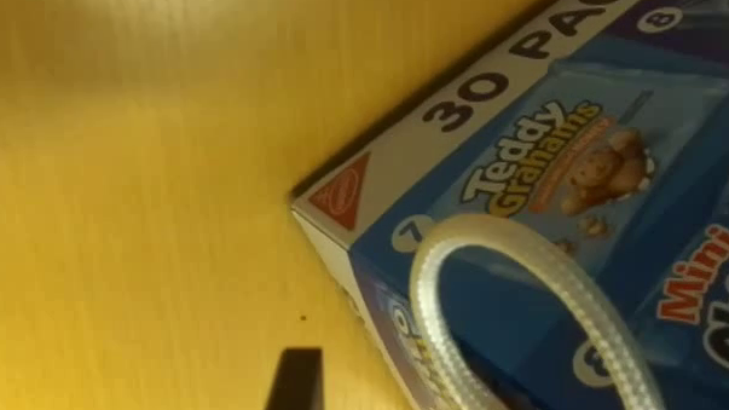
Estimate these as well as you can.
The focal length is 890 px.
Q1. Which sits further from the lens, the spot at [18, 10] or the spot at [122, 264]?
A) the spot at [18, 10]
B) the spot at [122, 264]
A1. B

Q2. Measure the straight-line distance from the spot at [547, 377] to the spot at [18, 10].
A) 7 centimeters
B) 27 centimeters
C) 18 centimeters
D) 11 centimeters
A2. C

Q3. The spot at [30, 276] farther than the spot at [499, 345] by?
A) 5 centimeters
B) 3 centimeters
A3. A

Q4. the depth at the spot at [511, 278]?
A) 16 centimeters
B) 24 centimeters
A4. B

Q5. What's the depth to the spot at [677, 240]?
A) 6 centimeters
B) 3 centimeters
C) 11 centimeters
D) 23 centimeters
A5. D

